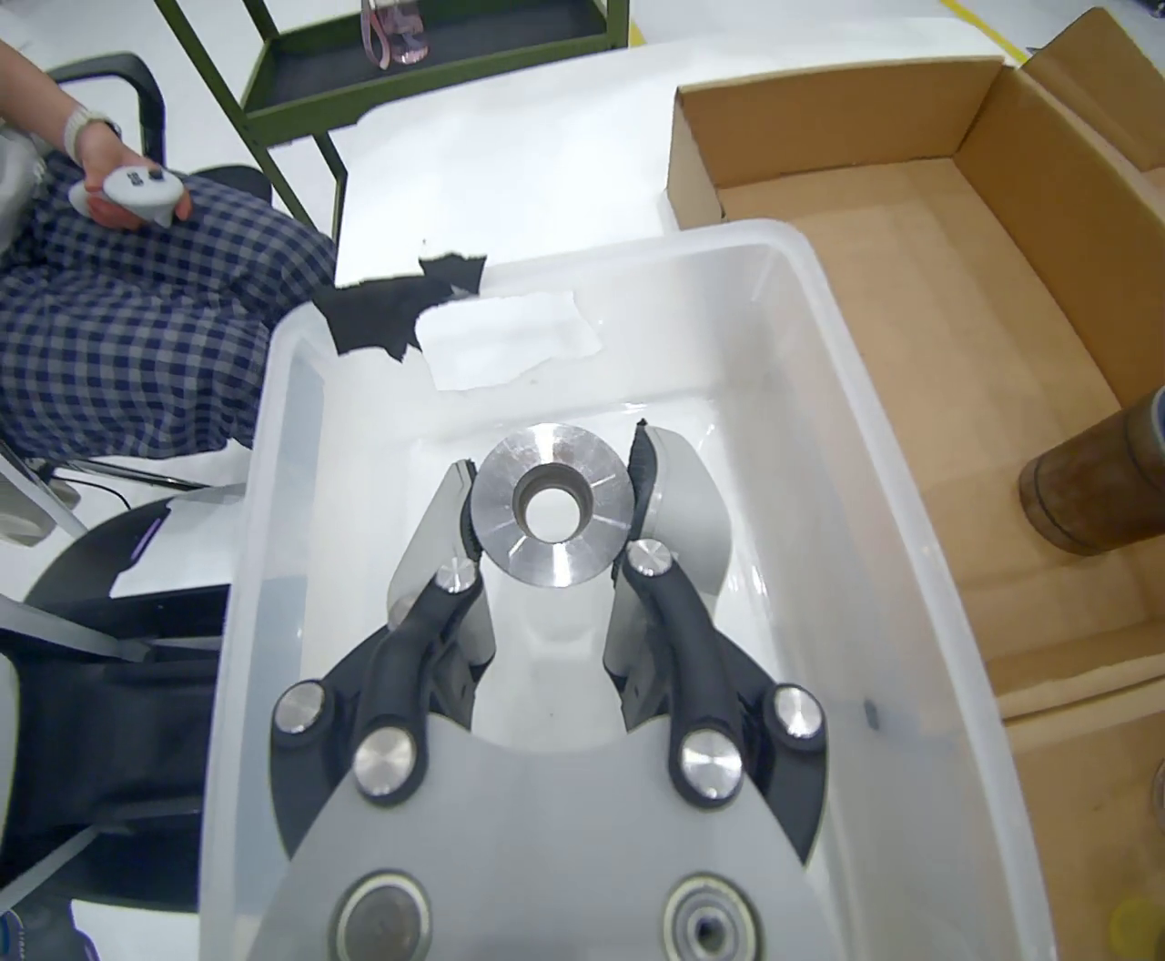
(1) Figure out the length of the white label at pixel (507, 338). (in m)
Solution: Around 0.071 meters, longest side.
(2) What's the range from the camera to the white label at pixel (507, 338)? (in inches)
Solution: About 7.2 inches from the camera.
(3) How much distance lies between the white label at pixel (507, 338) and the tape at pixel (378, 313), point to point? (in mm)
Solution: Just about 50 millimeters.
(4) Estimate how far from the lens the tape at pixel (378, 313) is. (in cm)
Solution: 16.5 centimeters from the camera.
